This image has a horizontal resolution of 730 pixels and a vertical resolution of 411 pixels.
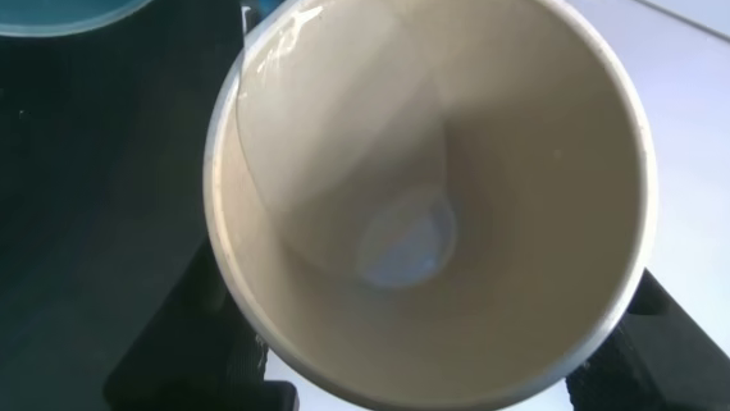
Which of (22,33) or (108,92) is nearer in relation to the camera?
(22,33)

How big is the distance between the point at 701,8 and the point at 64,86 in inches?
16.38

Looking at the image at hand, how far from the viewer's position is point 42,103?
183 millimetres

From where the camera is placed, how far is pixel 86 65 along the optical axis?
187 millimetres

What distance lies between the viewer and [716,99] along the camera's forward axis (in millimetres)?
308

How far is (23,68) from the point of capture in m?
0.172

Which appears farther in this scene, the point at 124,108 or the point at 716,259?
the point at 716,259

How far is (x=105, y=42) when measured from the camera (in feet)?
0.613

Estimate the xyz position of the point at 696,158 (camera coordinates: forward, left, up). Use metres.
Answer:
(0.309, -0.255, 0.036)

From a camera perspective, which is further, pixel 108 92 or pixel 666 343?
pixel 108 92

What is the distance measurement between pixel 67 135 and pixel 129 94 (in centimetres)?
3.4

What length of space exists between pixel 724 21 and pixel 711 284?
20.1 centimetres

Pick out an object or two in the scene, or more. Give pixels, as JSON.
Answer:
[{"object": "cream cup", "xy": [520, 284]}]

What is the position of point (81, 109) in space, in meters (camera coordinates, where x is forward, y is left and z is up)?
(0.195, 0.132, 0.045)

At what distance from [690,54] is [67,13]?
38.7 centimetres

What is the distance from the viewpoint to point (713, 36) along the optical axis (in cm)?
30.5

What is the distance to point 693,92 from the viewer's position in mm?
307

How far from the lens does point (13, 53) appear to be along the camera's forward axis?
16.6cm
